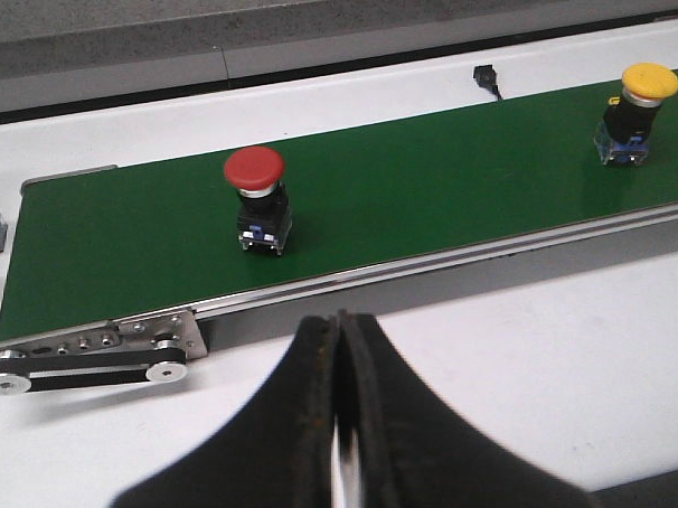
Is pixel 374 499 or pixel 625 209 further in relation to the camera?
pixel 625 209

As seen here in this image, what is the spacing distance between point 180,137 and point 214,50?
4.00 inches

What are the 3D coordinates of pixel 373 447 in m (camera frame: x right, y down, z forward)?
(0.004, 0.025, 0.073)

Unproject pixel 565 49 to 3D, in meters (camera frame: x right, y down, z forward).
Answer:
(0.273, -0.246, 0.657)

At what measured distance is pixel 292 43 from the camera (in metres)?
0.600

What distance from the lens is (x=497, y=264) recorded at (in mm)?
475

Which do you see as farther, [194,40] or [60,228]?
[194,40]

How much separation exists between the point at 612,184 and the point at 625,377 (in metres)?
0.146

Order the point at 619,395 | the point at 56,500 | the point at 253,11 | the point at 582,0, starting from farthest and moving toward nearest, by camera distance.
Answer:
1. the point at 582,0
2. the point at 253,11
3. the point at 619,395
4. the point at 56,500

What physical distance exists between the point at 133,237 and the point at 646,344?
39.6 centimetres

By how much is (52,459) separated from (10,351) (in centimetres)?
8.3

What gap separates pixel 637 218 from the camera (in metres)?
0.419

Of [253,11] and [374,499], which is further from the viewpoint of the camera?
[253,11]

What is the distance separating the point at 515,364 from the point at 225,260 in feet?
0.751

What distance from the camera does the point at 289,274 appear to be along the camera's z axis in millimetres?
389

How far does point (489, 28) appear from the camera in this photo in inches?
25.29

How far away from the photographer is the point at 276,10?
55.9 cm

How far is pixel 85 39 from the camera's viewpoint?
54.4 cm

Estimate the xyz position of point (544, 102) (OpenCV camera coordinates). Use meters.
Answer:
(0.186, -0.137, 0.495)

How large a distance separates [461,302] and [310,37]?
1.121 ft

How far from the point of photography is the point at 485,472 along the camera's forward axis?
2.57 inches

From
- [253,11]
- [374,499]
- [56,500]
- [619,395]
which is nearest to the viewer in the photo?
[374,499]

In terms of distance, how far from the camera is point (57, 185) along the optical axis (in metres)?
0.449
